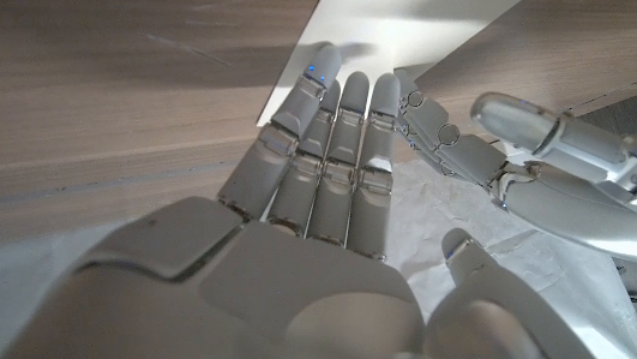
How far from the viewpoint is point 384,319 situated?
0.202 feet

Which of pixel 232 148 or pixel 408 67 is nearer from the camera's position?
pixel 408 67

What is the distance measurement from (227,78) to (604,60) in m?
0.377

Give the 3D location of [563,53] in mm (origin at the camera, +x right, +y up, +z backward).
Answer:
(219, 104, -218)

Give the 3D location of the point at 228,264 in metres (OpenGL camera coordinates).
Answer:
(-0.020, -0.018, -0.062)

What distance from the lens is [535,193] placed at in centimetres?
14.3

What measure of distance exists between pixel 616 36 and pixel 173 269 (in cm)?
34.6

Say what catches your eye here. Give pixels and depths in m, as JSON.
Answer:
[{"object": "envelope", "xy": [404, 0], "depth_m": 0.122}]

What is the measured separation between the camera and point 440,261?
0.575 m

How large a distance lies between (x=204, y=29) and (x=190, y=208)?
7.9 cm

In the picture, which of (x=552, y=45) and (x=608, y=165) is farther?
(x=552, y=45)

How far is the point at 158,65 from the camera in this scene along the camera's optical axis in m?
0.131

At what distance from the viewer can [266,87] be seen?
0.559ft

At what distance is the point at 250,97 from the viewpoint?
0.179 m

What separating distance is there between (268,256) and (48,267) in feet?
1.771

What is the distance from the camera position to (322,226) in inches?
3.99

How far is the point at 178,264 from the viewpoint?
2.30 inches

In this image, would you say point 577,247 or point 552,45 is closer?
point 552,45
